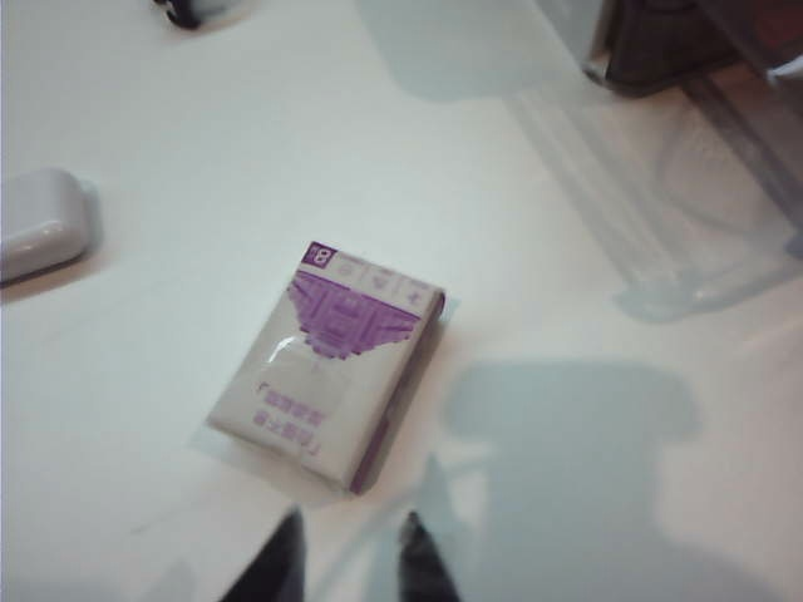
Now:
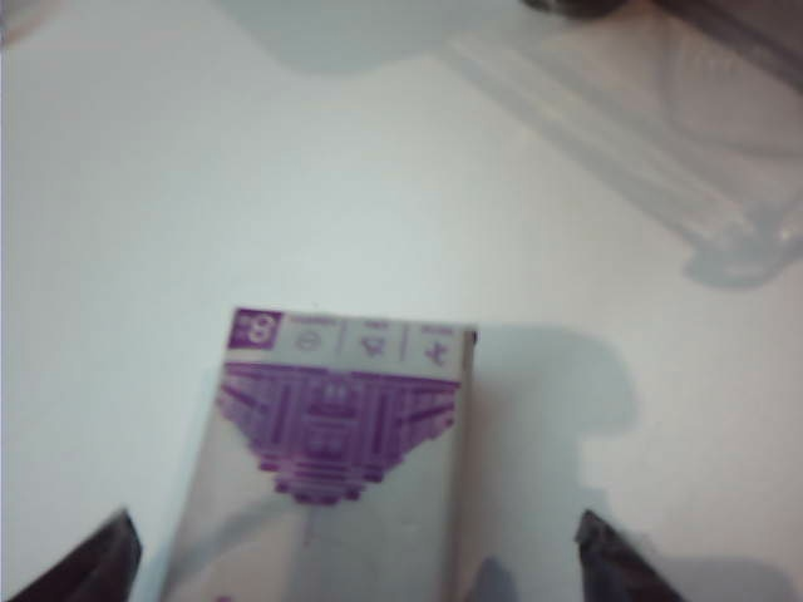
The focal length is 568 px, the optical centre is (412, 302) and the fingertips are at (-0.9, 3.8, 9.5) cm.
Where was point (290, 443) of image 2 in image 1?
[319, 321]
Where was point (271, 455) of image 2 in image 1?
[307, 324]
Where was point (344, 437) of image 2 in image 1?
[348, 326]
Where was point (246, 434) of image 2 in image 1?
[297, 309]
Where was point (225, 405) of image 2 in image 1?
[291, 292]
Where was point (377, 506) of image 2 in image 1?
[353, 366]
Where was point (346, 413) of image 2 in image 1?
[353, 314]
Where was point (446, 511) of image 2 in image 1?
[389, 381]
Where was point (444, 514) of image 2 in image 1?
[387, 383]
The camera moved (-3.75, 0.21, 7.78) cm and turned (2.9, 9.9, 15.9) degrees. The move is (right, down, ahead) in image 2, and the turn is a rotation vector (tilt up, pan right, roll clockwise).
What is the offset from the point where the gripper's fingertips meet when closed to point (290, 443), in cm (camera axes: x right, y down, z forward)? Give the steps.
In image 1: (319, 321)
Lens distortion: small
With the camera's turn undone = (319, 321) rotated by (-2.9, -9.9, -15.9) degrees = (228, 391)
Shift in x = 228 − 290 = -62 px
Pixels from centre = 228 − 412 = -184 px
Depth = (focal length × move right − pixels from centre × move ahead) / shift = (568 × (-3.75) − (-184) × 7.78) / (-62) = (-2130 − (-1431.52)) / (-62) = -698.48 / (-62) = 11.3 cm
Right of the camera = (x − centre x) × depth / focal length = (290 − 412) × 11.3 / 568 = -2.4 cm
Down from the camera = (y − centre y) × depth / focal length = (443 − 302) × 11.3 / 568 = 2.8 cm
Offset = (right, down, depth) − fingertips = (-2.4, 2.8, 11.3) − (-0.9, 3.8, 9.5) = (-1.5, -1.0, 1.8) cm
If I closed now, would that point be between the fingertips? no
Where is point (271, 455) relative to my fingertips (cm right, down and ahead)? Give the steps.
In image 1: (307, 324)
Lens distortion: small
With the camera's turn undone = (307, 324) rotated by (-2.9, -9.9, -15.9) degrees = (217, 398)
Shift in y = 398 − 455 = -57 px
Pixels from centre = 398 − 302 = 96 px
Depth = (focal length × move down − pixels from centre × move ahead) / shift = (568 × 0.21 − 96 × 7.78) / (-57) = (119.28 − 746.88) / (-57) = -627.6 / (-57) = 11.0 cm
Right of the camera = (x − centre x) × depth / focal length = (271 − 412) × 11.0 / 568 = -2.7 cm
Down from the camera = (y − centre y) × depth / focal length = (455 − 302) × 11.0 / 568 = 3.0 cm
Offset = (right, down, depth) − fingertips = (-2.7, 3.0, 11.0) − (-0.9, 3.8, 9.5) = (-1.8, -0.8, 1.5) cm
If I closed now, would that point be between the fingertips? no
